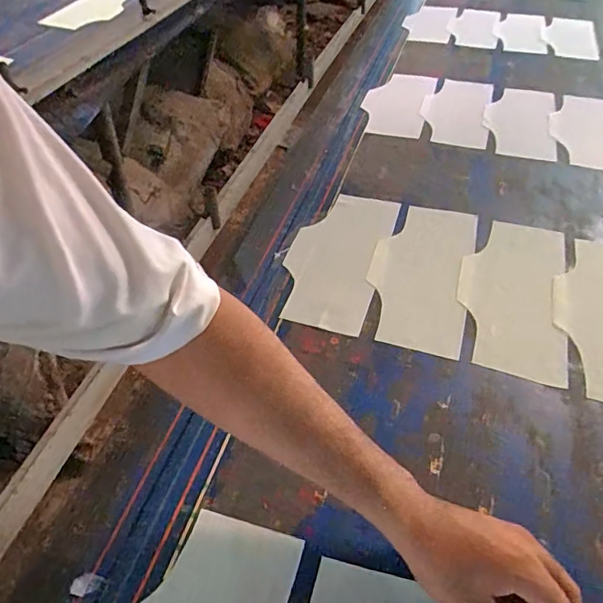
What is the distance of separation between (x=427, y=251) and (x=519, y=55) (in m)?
0.74

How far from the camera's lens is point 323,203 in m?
0.81

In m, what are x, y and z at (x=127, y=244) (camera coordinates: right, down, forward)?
(-0.106, -0.035, 0.301)

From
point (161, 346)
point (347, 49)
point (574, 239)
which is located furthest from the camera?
point (347, 49)

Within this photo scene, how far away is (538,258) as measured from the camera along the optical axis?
682mm

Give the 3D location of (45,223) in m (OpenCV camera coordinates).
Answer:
(-0.130, -0.040, 0.250)

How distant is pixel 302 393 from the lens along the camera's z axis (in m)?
0.38

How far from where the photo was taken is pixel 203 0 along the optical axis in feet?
5.13

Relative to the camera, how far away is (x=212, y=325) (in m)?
0.37

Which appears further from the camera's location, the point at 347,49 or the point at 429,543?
the point at 347,49

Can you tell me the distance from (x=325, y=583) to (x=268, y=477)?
11.2cm

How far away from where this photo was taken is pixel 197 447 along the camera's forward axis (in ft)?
1.64

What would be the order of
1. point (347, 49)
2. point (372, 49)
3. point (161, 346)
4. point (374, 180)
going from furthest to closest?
point (347, 49) → point (372, 49) → point (374, 180) → point (161, 346)

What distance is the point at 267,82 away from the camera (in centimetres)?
257.0

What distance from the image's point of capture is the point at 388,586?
41.8 centimetres

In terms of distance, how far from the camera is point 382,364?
57.6 cm

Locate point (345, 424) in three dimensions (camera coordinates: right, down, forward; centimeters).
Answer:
(3.5, 9.7, 38.9)

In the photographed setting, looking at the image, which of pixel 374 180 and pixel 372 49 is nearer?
pixel 374 180

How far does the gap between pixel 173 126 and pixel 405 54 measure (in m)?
0.99

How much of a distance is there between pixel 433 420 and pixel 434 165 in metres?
0.51

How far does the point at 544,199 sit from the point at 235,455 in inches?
25.98

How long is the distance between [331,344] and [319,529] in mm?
216

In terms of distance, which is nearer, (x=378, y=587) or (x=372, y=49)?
(x=378, y=587)
